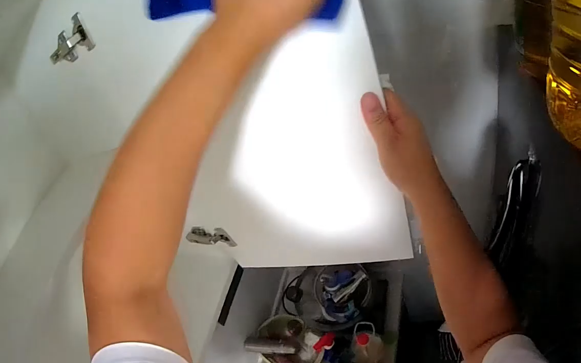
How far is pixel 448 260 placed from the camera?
0.34m

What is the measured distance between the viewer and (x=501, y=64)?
0.57 metres

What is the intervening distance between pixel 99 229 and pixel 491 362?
0.41 m

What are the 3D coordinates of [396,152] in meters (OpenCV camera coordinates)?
(0.117, -0.032, 0.336)

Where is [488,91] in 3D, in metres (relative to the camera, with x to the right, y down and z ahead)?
(0.471, -0.222, 0.632)

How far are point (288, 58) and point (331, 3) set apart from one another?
0.09 metres

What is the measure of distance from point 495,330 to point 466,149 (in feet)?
1.96

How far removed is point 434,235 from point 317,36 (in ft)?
0.87

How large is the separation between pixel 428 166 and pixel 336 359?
3.480 ft

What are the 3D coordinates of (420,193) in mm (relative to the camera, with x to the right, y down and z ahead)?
(149, 14, 341)

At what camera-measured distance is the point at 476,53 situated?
0.57 m

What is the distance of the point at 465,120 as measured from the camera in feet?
2.36

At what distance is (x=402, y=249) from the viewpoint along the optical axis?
51.8 cm

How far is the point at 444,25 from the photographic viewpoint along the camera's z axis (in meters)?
0.55

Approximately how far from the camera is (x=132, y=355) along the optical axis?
0.622 feet

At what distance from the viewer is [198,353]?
22.44 inches

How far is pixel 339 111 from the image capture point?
0.36 m
